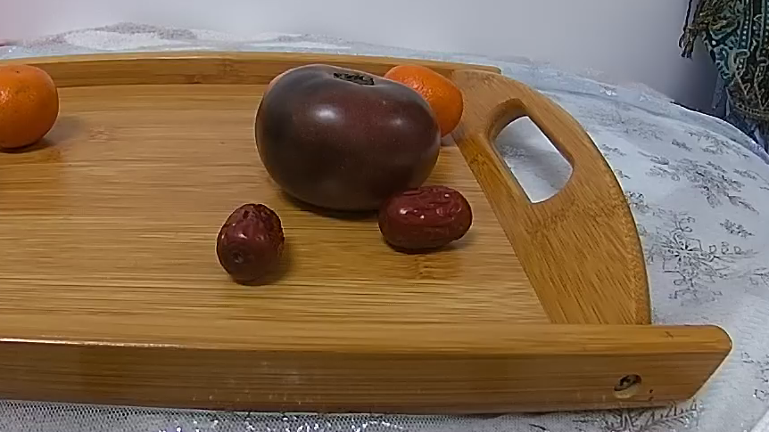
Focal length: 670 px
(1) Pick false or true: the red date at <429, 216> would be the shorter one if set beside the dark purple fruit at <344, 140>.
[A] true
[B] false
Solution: [A]
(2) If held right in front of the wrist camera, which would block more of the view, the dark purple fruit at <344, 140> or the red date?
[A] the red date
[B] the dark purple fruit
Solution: [B]
